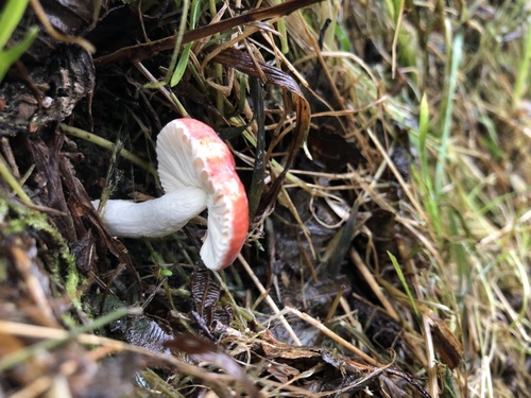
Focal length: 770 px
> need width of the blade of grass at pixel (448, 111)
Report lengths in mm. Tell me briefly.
Close to 4 mm.
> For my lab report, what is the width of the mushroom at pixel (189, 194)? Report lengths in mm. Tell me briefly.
The mushroom at pixel (189, 194): about 42 mm.
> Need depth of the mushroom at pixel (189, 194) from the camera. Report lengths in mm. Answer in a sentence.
It's roughly 215 mm from the lens.
